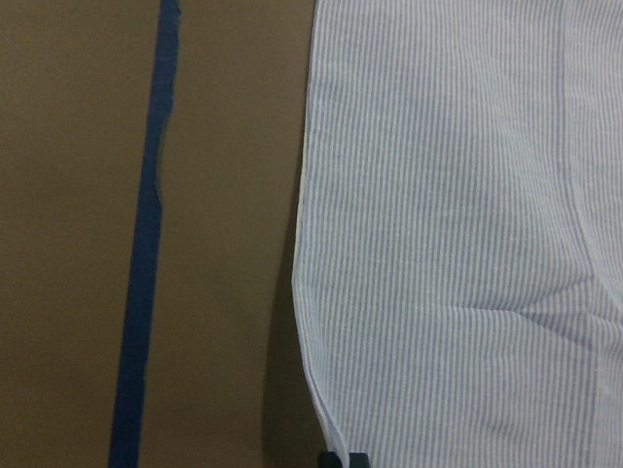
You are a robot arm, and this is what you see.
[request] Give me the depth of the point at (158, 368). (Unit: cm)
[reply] ~16.7 cm
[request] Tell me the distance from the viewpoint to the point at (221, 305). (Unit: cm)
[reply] ~17.6 cm
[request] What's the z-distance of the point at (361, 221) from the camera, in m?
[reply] ~0.194 m
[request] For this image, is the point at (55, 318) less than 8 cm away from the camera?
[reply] no
